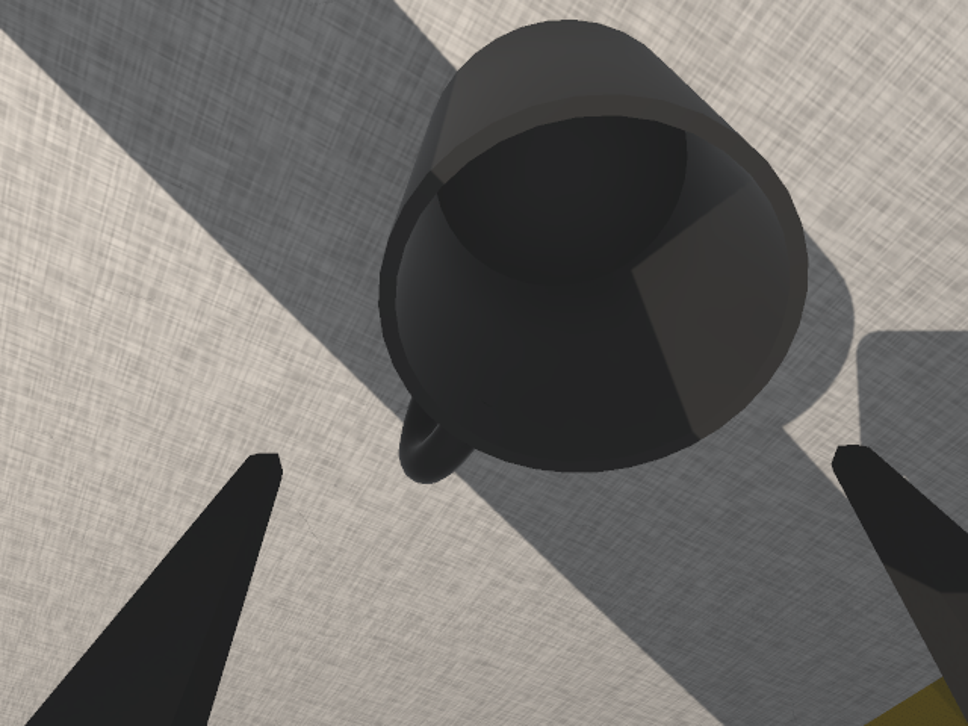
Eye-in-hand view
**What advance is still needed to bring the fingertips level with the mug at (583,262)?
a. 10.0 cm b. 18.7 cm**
a

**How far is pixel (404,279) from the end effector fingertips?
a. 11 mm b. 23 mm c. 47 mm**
c

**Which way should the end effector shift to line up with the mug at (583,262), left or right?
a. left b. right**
b

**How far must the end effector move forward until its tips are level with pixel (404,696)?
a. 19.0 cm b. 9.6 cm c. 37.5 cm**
b

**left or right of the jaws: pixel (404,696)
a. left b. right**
a

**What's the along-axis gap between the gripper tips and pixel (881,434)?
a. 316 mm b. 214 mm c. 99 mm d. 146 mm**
c

